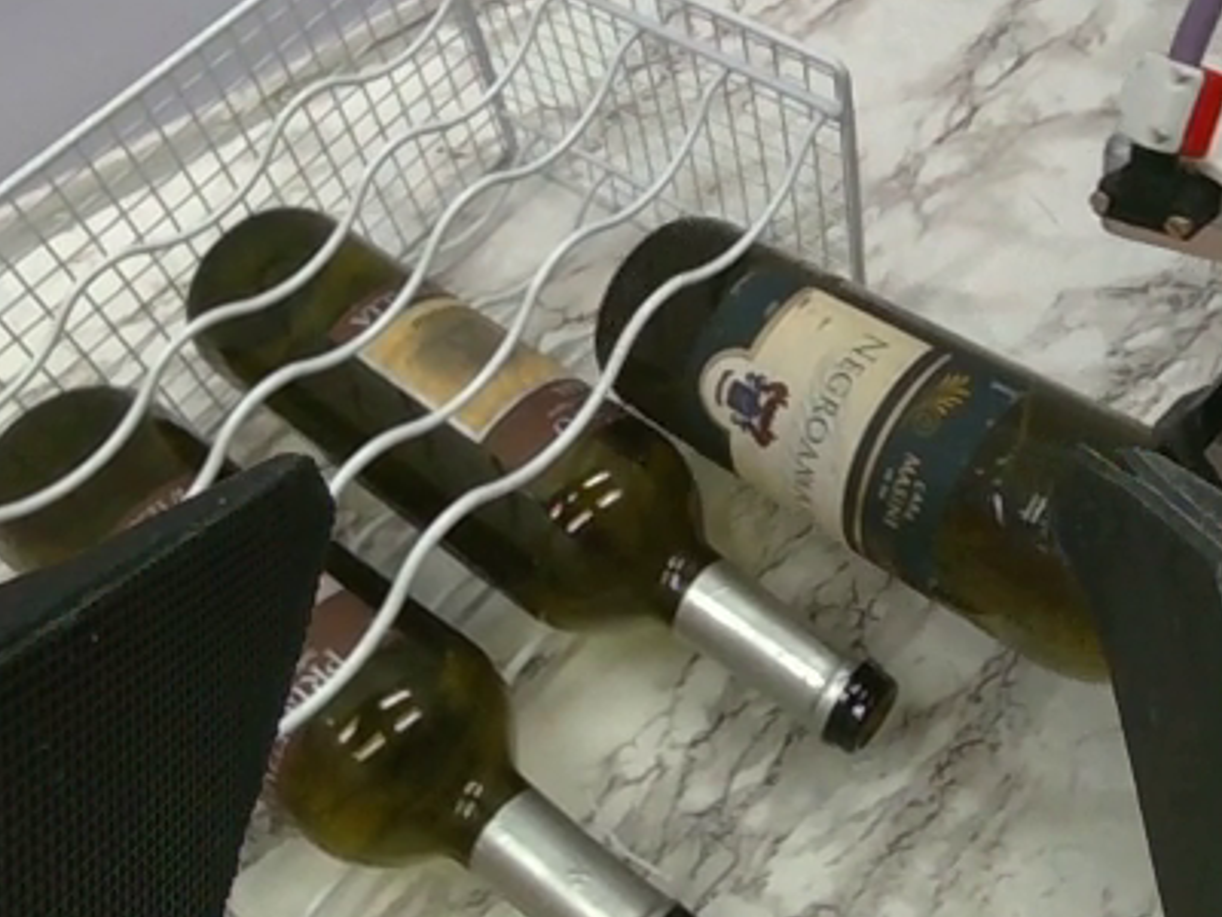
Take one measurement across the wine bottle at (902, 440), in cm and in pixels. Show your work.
Real size ~ 6.7 cm
Edges: (850, 546), (954, 338)
Size in pixels = sqrt((954 - 850)**2 + (546 - 338)**2) = 233 px
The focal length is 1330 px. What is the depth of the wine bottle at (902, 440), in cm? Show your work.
Depth = focal length * real size / size in pixels = 1330 * 6.7 / 233 = 38.2 cm
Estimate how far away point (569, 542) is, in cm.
41.7
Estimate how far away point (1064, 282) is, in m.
0.543
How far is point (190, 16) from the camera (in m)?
0.633
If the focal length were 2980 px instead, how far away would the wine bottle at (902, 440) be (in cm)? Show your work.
Depth = focal length * real size / size in pixels = 2980 * 6.7 / 233 = 85.7 cm
